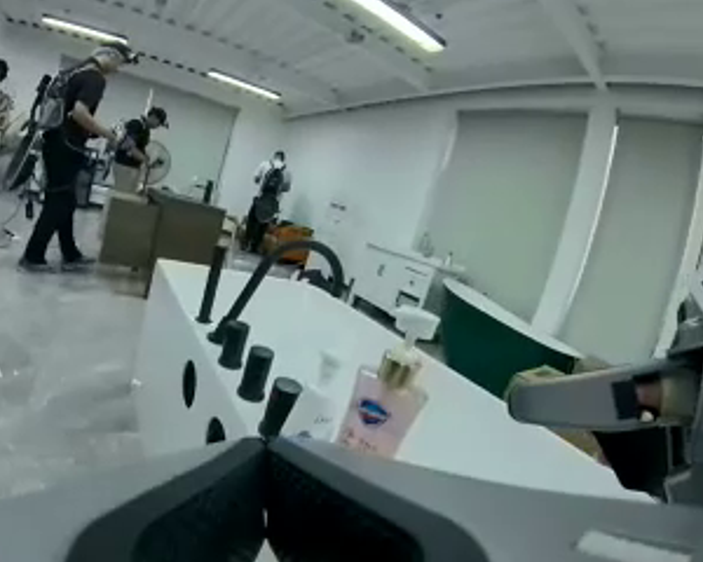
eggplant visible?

no

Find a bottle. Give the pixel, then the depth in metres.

(380, 408), 0.33 meters

